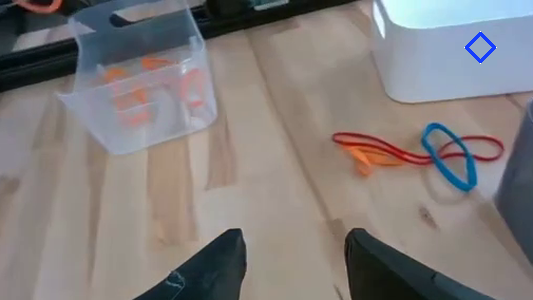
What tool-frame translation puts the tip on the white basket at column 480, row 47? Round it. right: 7 inches, up: 3 inches, forward: 9 inches
